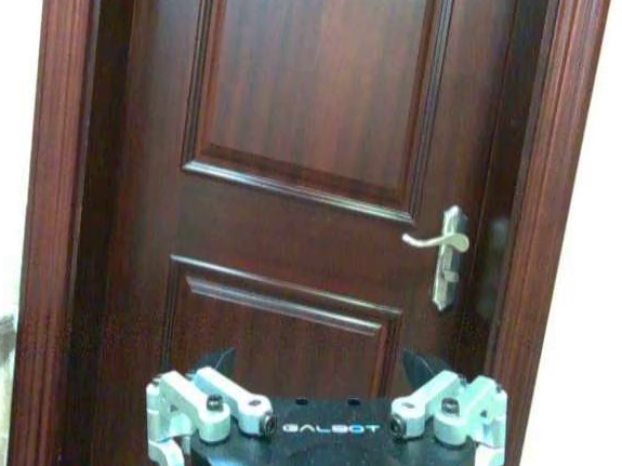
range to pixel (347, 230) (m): 0.657
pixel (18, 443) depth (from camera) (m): 0.566
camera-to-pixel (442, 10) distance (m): 0.639
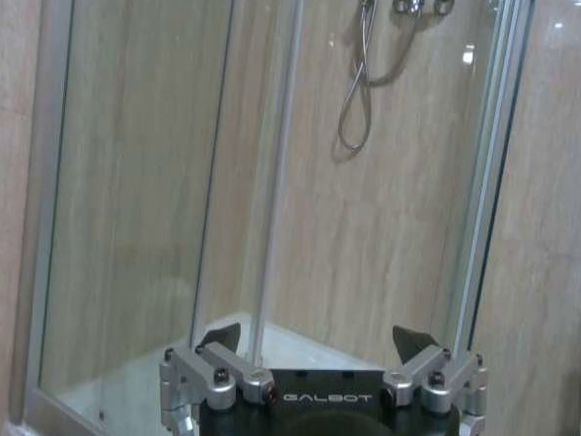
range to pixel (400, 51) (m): 1.136
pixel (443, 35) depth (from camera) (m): 1.091
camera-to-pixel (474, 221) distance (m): 0.715
